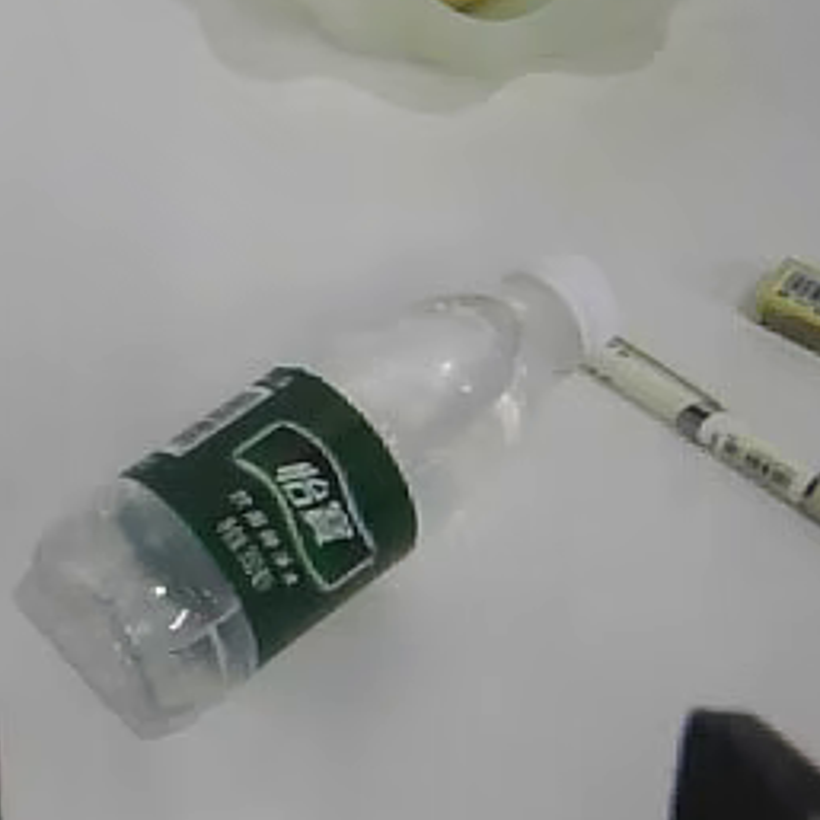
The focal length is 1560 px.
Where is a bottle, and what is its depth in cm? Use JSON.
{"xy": [285, 499], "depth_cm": 36.9}
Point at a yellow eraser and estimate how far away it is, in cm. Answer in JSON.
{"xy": [812, 307], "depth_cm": 46.6}
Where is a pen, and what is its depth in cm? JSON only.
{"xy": [620, 365], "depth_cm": 46.0}
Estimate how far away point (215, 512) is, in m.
0.363
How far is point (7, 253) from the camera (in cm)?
50.0
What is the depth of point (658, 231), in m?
0.506
